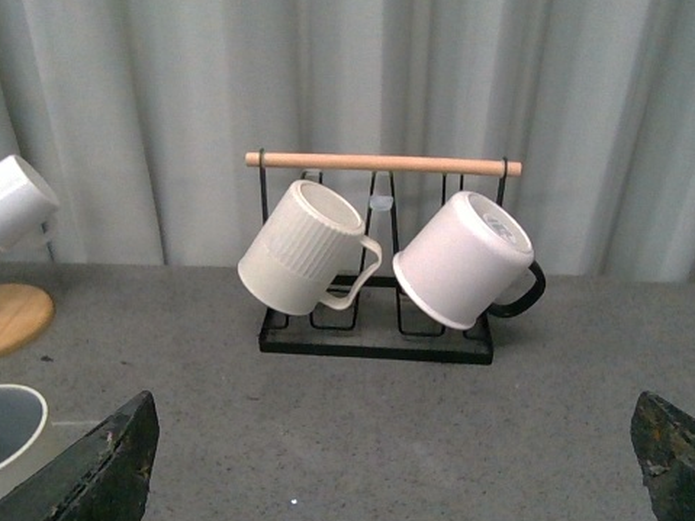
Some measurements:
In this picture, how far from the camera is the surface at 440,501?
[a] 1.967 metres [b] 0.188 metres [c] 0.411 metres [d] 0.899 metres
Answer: [c]
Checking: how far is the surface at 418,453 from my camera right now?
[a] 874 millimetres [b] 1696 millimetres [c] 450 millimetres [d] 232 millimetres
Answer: [c]
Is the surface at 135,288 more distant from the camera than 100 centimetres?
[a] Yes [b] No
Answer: [b]
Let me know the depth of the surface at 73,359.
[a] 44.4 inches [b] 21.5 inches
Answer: [b]
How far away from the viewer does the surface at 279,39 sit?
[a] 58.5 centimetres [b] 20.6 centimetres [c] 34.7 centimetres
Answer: [a]
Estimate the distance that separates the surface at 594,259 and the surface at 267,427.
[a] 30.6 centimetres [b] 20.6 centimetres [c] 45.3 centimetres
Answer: [c]
